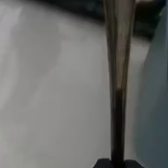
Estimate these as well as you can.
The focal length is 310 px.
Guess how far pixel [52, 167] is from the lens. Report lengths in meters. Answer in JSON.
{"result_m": 0.338}
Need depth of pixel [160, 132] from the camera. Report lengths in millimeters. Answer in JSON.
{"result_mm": 340}
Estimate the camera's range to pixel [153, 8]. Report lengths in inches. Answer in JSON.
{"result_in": 21.3}
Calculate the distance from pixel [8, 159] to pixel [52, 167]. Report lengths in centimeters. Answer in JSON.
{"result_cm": 4.9}
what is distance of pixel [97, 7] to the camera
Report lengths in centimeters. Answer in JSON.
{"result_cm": 54.0}
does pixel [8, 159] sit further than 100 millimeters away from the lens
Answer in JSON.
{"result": true}
